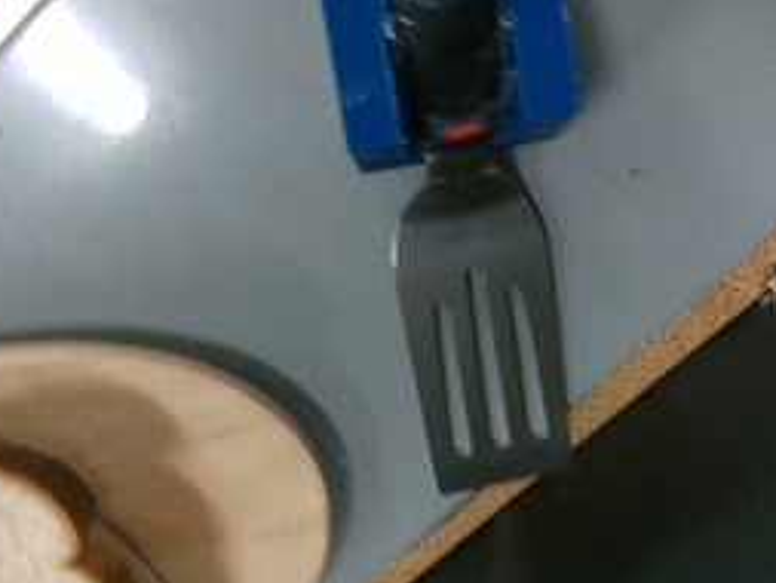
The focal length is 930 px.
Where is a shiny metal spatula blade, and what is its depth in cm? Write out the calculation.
Location: (476, 293)
Endpoints: (406, 331), (556, 301)
Apparent span = √((556 - 406)² + (331 - 301)²) = 153 px
Physical span ≈ 4.2 cm
Distance from the camera = focal length · physical span / apparent span = 930 · 4.2 / 153 = 25.5 cm
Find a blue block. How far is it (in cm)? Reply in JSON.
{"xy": [544, 78], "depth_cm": 19.3}
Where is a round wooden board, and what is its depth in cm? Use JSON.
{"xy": [191, 458], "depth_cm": 24.8}
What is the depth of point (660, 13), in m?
0.237
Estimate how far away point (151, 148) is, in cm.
23.6
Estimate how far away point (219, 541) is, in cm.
25.8
